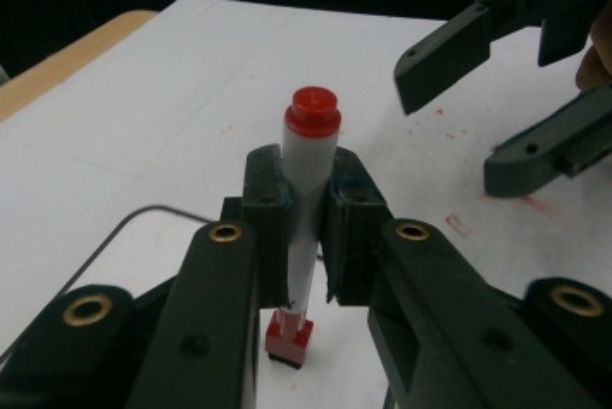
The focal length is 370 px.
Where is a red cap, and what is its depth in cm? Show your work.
Position in the image: (312, 114)
Endpoints: (287, 112), (338, 112)
Size in pixels = 338 - 287 = 51 px
Actual size ≈ 1.2 cm
Depth = focal length · actual size / size in pixels = 370 · 1.2 / 51 = 8.7 cm
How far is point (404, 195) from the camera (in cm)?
21.3
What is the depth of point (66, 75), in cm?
36.7
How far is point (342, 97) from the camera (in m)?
0.283
